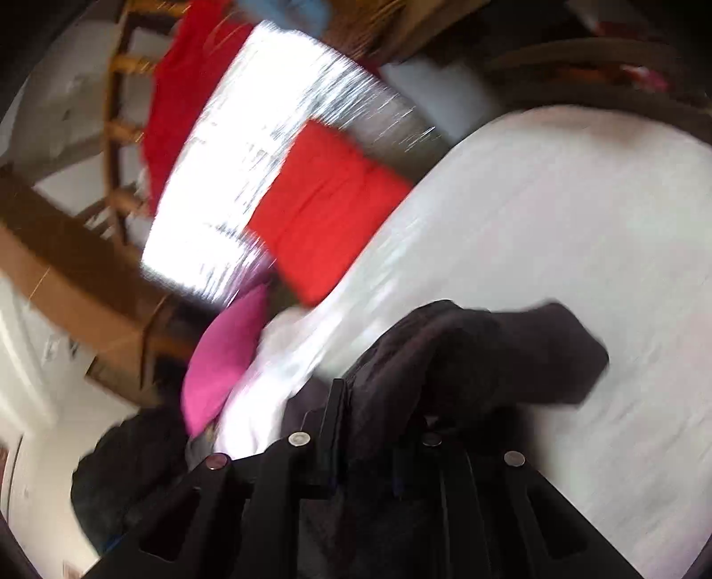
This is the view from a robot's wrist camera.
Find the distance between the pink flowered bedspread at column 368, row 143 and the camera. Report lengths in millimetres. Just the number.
Not found
